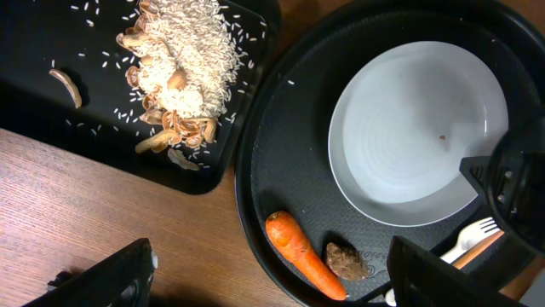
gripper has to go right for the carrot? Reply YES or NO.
YES.
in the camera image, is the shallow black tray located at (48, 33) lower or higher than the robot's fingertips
In the camera image, the shallow black tray located at (48, 33) appears higher than the robot's fingertips.
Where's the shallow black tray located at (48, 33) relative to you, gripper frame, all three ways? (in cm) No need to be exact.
21 cm left, 6 cm up and 20 cm forward from the fingertips.
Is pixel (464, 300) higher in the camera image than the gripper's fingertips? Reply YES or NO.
NO.
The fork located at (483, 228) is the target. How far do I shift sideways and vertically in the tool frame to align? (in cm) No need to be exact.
The in-plane displacement from the gripper axis to the fork located at (483, 228) amounts to 25 cm right and 15 cm down.
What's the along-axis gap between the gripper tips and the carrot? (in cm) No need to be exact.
The carrot is 14 cm ahead.
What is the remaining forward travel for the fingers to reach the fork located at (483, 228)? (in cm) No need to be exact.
Roughly 18 cm.
